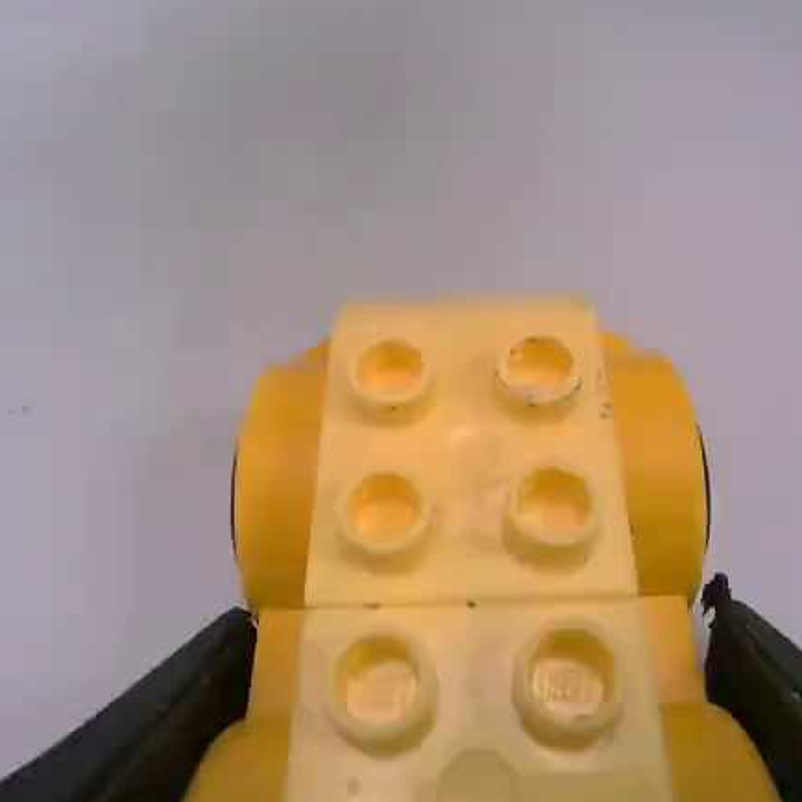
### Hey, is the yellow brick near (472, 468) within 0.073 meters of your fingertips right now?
Yes

